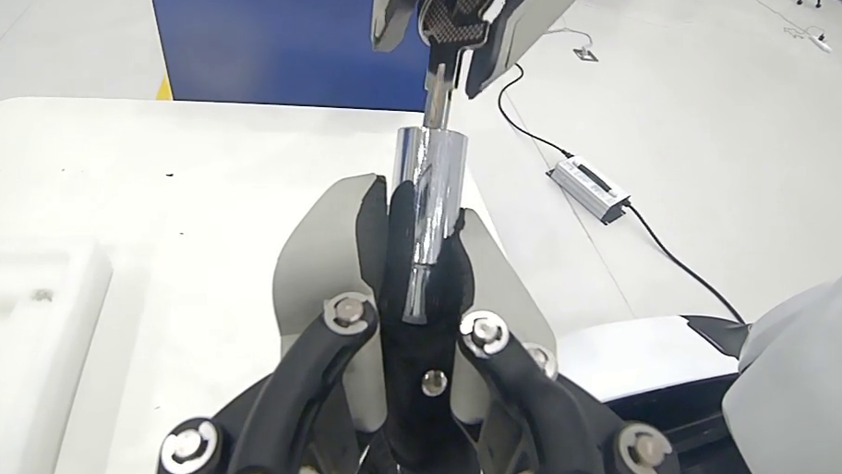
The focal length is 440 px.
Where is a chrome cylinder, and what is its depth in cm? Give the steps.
Pixel: (429, 158)
Edge pixels: (412, 323), (433, 128)
Size in pixels = √((433 - 412)² + (323 - 128)²) = 196 px
Physical size ≈ 4.9 cm
Depth = focal length · physical size / size in pixels = 440 · 4.9 / 196 = 11.0 cm
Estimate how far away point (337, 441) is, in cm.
8.6
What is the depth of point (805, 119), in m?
2.580
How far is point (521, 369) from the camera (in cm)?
8.1
